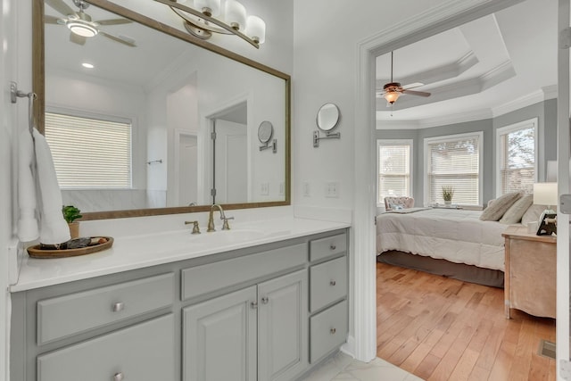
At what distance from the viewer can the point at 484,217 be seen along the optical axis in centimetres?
338

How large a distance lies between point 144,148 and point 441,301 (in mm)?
2955

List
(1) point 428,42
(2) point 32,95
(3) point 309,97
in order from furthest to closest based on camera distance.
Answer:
(1) point 428,42, (3) point 309,97, (2) point 32,95

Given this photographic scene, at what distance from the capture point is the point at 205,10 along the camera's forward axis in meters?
1.67

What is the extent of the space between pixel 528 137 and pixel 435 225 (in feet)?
9.60

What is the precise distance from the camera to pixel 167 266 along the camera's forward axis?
1.09 m

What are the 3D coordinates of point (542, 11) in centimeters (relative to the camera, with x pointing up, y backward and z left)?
(153, -240, -219)

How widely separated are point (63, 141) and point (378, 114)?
5.88 m

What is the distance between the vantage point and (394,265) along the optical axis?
397cm

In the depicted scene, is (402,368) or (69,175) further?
(402,368)

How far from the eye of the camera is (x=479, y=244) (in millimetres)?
3150

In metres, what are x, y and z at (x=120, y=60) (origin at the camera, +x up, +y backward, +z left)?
(0.69, -1.48, 0.87)

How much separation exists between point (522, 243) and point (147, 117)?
9.90ft

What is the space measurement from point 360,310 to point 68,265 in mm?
1647

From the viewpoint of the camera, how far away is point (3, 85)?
68 centimetres

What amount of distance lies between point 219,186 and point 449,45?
3500 millimetres

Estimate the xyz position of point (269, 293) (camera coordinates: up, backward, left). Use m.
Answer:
(-0.52, -1.43, 0.08)

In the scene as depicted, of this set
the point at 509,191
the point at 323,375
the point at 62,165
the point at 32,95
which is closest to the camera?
the point at 32,95

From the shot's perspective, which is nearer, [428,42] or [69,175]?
[69,175]

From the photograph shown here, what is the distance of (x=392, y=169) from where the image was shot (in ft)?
22.1

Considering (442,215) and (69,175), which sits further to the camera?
(442,215)

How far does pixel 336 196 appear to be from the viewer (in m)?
2.02

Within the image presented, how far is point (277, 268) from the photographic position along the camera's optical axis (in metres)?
1.48
